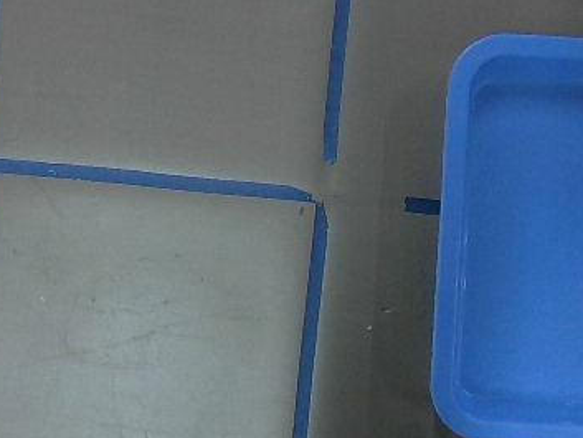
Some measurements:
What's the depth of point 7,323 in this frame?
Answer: Roughly 52.7 centimetres
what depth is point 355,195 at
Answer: Roughly 52.4 centimetres
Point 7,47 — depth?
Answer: Roughly 52.9 centimetres
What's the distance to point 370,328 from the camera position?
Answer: Roughly 52.3 centimetres
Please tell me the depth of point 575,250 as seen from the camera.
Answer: Roughly 52.2 centimetres
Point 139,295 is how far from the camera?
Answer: Roughly 52.6 centimetres
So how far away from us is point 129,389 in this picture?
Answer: Roughly 52.5 centimetres
